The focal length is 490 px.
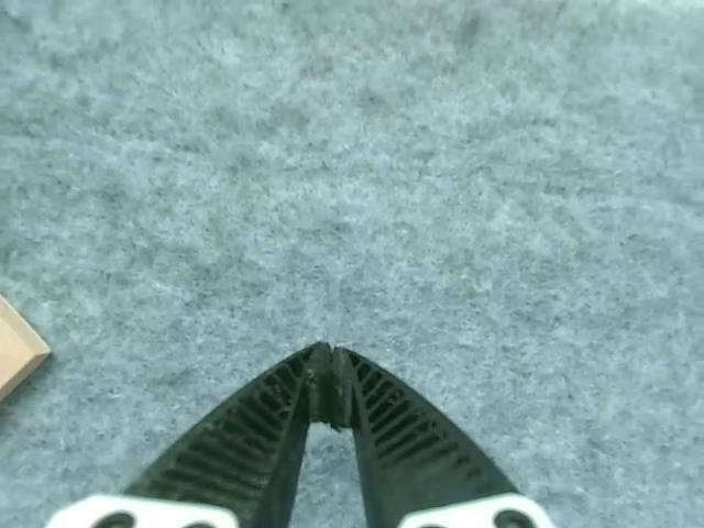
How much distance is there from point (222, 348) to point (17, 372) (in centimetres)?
5.7

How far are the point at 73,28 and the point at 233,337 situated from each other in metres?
0.11

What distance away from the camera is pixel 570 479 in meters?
0.15

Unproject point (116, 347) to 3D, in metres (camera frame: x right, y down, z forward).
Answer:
(-0.076, 0.025, 0.151)

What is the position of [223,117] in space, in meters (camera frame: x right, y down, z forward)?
(-0.045, -0.046, 0.156)

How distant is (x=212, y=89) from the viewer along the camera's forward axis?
157 millimetres

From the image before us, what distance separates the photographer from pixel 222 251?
154mm

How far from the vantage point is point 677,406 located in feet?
0.50

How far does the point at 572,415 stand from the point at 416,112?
10.5 centimetres

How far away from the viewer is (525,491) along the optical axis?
0.15 meters

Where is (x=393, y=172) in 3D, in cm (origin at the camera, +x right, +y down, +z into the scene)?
(0.9, -2.9, 15.6)

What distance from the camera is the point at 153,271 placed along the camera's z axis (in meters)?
0.15

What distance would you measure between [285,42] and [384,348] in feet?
0.33

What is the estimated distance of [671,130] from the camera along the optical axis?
159 mm

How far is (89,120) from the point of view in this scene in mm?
155

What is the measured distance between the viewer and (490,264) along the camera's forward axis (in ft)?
0.51

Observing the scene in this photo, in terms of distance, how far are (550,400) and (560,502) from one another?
1.18 inches

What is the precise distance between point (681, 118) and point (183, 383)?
17.7cm
